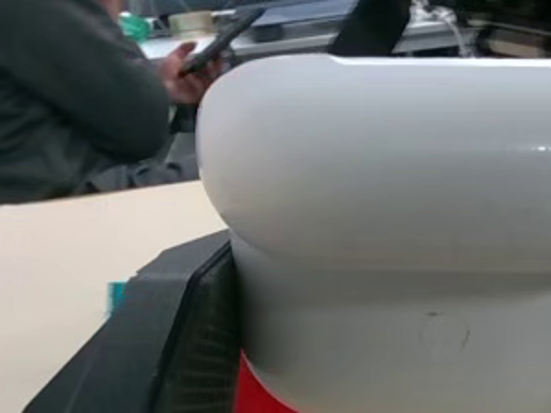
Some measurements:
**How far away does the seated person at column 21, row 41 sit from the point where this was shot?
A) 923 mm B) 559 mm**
A)

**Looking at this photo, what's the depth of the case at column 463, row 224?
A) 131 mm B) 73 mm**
B)

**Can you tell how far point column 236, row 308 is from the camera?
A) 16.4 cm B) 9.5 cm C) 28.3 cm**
B)

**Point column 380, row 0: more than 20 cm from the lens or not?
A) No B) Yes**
B)

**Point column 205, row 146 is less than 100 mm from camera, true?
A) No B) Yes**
B)

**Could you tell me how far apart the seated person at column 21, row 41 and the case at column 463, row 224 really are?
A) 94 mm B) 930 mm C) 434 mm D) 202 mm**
B)

